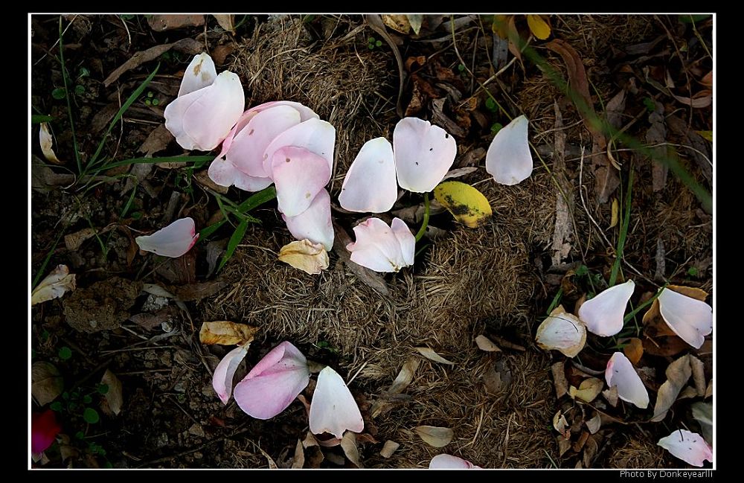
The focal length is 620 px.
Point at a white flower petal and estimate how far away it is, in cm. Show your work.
Pixel: (370, 179)
Opposite edges: (361, 211), (384, 138)
Size in the image = √((384 − 361)² + (211 − 138)²) = 77 px
Physical size ≈ 4.8 cm
Distance from the camera = focal length × physical size ÷ size in the image = 620 × 4.8 ÷ 77 = 38.6 cm
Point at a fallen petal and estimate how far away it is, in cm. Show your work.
Pixel: (273, 382)
Opposite edges: (245, 411), (301, 353)
Size in the image = √((301 − 245)² + (411 − 353)²) = 81 px
Physical size ≈ 5.1 cm
Distance from the camera = focal length × physical size ÷ size in the image = 620 × 5.1 ÷ 81 = 39.0 cm
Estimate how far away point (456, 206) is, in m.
0.393
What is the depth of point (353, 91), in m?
0.392
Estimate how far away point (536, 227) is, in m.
0.402
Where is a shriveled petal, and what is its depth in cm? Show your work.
Pixel: (206, 113)
Opposite edges: (175, 138), (241, 85)
Size in the image = √((241 − 175)² + (138 − 85)²) = 85 px
Physical size ≈ 5.1 cm
Distance from the camera = focal length × physical size ÷ size in the image = 620 × 5.1 ÷ 85 = 37.2 cm
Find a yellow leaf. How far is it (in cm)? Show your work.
Pixel: (463, 202)
Opposite edges: (437, 186), (487, 218)
Size in the image = √((487 − 437)² + (218 − 186)²) = 59 px
Physical size ≈ 3.7 cm
Distance from the camera = focal length × physical size ÷ size in the image = 620 × 3.7 ÷ 59 = 38.9 cm
